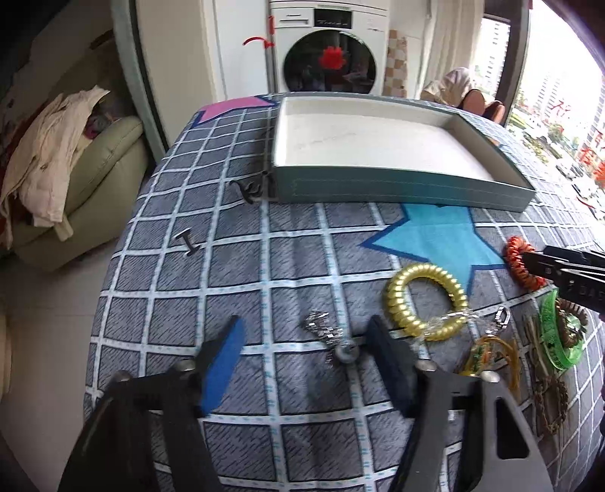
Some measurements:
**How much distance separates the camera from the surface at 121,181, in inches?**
24.5 in

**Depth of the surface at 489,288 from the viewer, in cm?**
13.4 cm

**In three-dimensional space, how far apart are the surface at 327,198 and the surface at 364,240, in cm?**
4.6 cm

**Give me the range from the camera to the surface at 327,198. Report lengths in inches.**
7.0 in

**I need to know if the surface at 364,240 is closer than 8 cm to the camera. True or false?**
false

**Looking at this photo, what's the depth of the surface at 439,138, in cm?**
27.1 cm

